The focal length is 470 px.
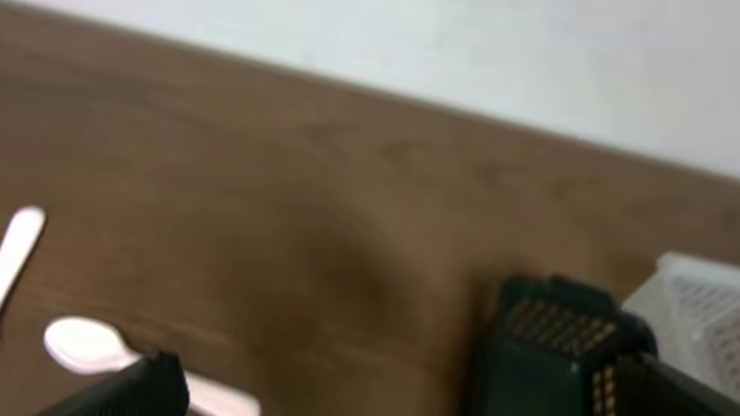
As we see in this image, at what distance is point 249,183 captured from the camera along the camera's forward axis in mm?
463

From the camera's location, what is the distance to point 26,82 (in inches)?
19.04

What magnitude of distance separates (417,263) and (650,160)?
40.4 cm

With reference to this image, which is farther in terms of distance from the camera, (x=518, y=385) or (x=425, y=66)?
(x=425, y=66)

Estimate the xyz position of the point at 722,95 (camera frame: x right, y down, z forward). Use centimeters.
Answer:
(42.1, -13.5, 53.0)

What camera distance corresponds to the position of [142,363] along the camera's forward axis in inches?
3.38

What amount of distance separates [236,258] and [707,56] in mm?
540

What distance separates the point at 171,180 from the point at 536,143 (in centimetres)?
43.0

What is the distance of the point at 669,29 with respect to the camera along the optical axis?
0.475 m

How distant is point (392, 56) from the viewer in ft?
1.776

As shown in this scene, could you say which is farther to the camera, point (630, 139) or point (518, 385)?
point (630, 139)

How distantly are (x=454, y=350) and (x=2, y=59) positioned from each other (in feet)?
1.763

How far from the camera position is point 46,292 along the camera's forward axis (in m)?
0.364

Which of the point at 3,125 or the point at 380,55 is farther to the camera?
the point at 380,55

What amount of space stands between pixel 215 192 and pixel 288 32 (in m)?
0.210

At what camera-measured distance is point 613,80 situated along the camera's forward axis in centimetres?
53.3

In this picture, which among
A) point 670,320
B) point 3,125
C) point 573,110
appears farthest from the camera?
point 573,110

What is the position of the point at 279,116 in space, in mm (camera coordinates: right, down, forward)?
(-100, -102, 525)

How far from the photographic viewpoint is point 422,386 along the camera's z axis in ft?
1.228

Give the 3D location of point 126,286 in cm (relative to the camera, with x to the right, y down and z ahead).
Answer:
(-19.3, 6.3, 37.8)

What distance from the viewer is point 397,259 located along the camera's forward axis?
17.43 inches

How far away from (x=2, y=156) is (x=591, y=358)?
0.546 m

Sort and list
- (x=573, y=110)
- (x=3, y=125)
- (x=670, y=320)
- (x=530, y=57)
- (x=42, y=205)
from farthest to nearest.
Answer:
(x=573, y=110)
(x=530, y=57)
(x=3, y=125)
(x=42, y=205)
(x=670, y=320)
